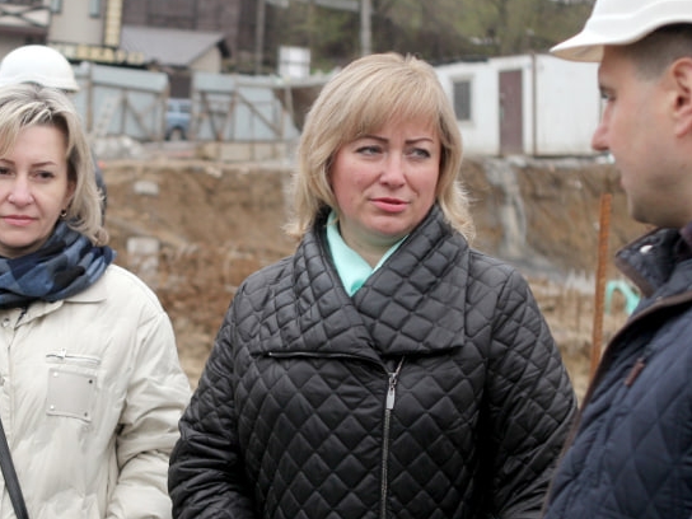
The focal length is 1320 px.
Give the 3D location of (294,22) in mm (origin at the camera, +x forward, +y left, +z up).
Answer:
(54648, 2151, 9689)

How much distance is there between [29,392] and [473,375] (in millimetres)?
939

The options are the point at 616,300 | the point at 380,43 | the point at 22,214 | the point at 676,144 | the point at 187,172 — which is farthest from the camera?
the point at 380,43

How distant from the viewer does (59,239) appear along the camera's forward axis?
286cm

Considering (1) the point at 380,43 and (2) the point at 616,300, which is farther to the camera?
(1) the point at 380,43

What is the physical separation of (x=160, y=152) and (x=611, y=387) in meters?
26.9

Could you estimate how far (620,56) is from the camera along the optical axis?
177cm

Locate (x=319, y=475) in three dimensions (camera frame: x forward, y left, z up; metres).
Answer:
(2.42, 0.05, -0.40)

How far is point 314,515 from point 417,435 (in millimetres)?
248

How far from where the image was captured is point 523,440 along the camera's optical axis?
8.08 feet

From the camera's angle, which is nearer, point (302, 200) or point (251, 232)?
point (302, 200)

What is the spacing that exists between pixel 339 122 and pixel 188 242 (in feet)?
67.4

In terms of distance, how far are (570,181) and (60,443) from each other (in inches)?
915

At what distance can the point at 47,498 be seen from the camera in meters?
2.70

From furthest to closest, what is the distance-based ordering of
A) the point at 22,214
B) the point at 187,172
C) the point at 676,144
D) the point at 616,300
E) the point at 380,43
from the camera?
1. the point at 380,43
2. the point at 187,172
3. the point at 616,300
4. the point at 22,214
5. the point at 676,144

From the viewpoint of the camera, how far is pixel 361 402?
2.40 metres

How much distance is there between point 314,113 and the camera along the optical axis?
2648mm

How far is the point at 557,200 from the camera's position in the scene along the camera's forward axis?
83.2 feet

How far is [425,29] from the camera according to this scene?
38.6 m

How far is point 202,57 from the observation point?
4953cm

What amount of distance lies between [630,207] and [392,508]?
2.59 feet

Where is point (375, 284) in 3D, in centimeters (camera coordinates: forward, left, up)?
(248, -5, -5)

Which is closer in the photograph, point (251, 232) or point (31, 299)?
point (31, 299)
